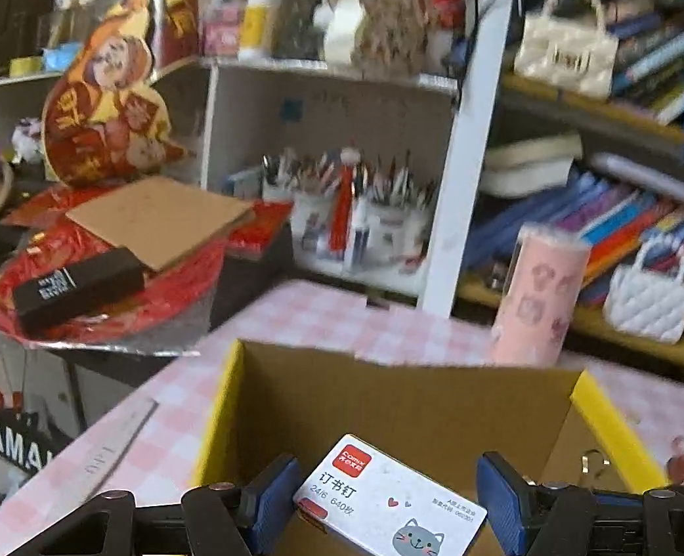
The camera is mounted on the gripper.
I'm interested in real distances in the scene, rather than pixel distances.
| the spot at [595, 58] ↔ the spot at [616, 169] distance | 156 millimeters. |
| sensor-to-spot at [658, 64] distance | 513 millimeters. |
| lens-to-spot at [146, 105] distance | 703 millimeters. |
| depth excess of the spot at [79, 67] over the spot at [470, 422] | 364 millimeters. |
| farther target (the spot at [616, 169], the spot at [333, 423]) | The spot at [616, 169]. |
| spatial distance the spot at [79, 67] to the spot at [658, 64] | 881 millimeters. |
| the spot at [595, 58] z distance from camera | 504 millimeters. |
